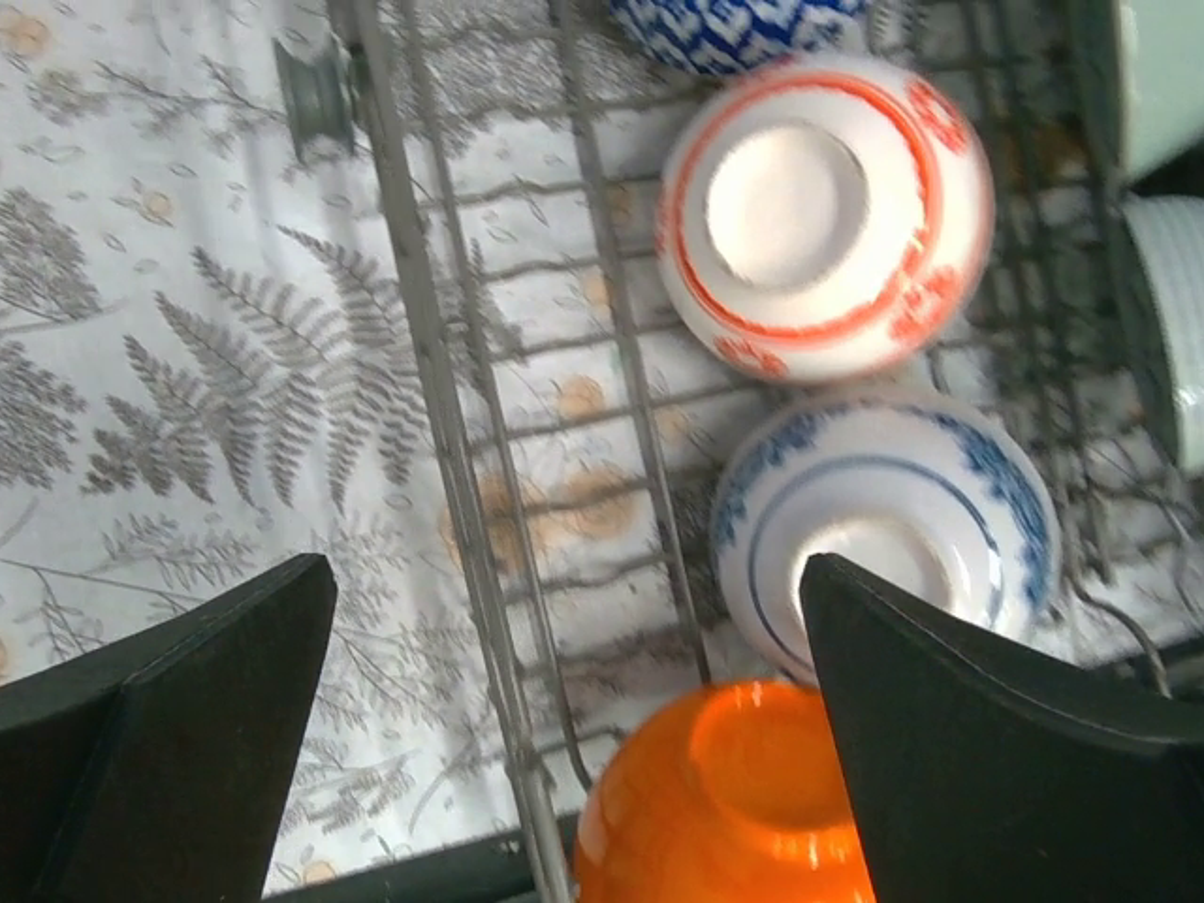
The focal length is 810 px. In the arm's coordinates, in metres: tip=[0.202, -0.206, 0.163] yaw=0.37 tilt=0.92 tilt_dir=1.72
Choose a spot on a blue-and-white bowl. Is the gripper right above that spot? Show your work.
Blue-and-white bowl: at (881, 478)
Where the gripper would land: (462, 517)
Error right in the image ≈ 0.115 m
Error up in the image ≈ 0.015 m
Image right, in the arm's axes = (cos(yaw), sin(yaw)) = (cos(0.37), sin(0.37)) = (0.932, 0.362)
Image up, in the arm's axes = (-sin(yaw), cos(yaw)) = (-0.362, 0.932)
Move = error right × image right + error up × image up = 0.115 × (0.932, 0.362) + 0.015 × (-0.362, 0.932) = (0.102, 0.056) m
Goal = tip + move = (0.202, -0.206) + (0.102, 0.056) = (0.304, -0.150) m
Distance to move = √(0.102² + 0.056²) = 0.116 m
Lined up (within 0.02 m)? 0.116 ≥ 0.02, so no
